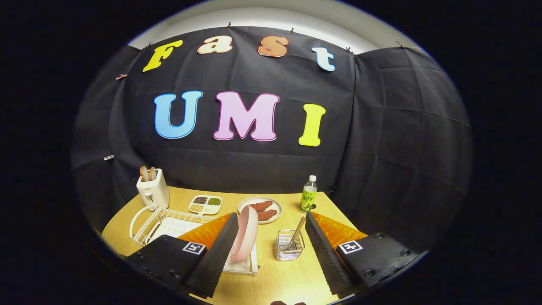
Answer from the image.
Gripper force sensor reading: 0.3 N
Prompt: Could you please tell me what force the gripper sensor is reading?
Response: 0.3 N

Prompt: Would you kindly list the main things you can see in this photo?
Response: Colourful letters, black curtain, table, bottle, rack, plate, wire basket, gripper fingers

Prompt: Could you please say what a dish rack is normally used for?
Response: Holding dishes while they dry

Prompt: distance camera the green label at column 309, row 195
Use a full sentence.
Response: Relative to the camera, the green label at column 309, row 195 sits at a depth of 52.8 centimeters.

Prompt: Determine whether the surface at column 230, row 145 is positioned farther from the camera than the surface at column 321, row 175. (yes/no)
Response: No.

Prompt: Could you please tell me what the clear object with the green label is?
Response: A bottle

